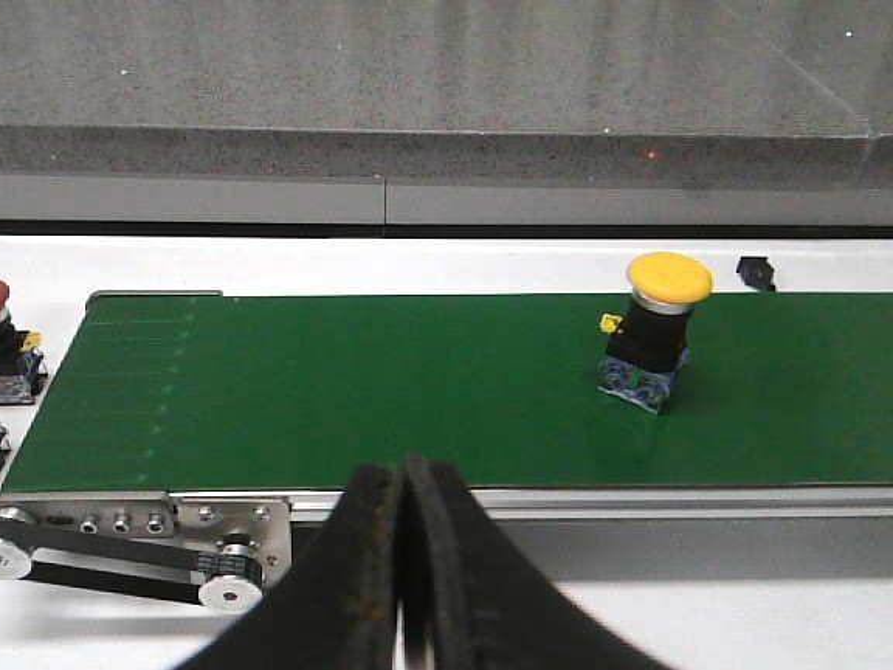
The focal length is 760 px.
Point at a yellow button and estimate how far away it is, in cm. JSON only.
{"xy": [670, 278], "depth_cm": 35.5}
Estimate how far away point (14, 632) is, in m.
0.36
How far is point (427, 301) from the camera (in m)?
0.45
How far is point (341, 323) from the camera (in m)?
0.44
